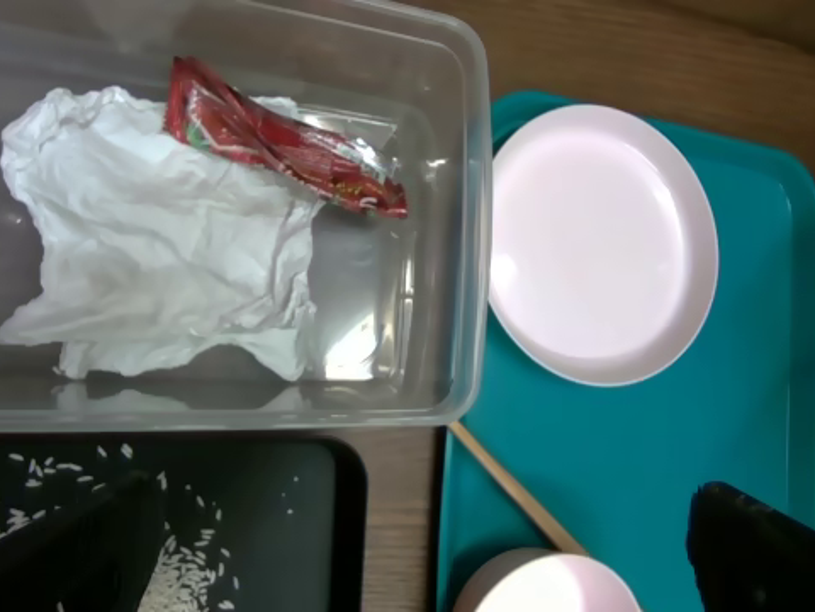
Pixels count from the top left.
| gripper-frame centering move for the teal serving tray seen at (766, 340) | 26.4 cm to the right, 13.8 cm down |
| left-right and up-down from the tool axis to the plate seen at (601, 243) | 12.1 cm to the right, 5.6 cm down |
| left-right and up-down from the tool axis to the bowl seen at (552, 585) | 7.7 cm to the right, 22.8 cm down |
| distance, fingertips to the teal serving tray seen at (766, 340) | 42.4 cm |
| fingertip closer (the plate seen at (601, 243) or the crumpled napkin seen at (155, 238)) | the crumpled napkin |
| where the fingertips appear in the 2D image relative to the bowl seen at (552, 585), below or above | above |
